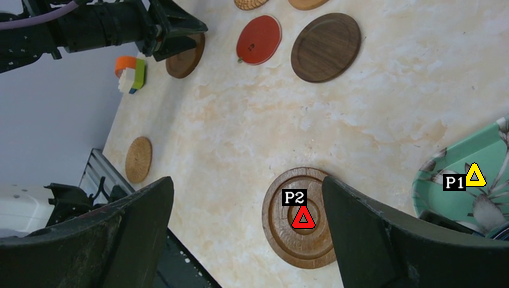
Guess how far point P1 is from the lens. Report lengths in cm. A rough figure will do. 21 centimeters
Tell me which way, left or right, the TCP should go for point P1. right
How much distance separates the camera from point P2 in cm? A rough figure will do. 29 centimeters
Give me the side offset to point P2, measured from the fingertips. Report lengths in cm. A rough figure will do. right: 6 centimeters
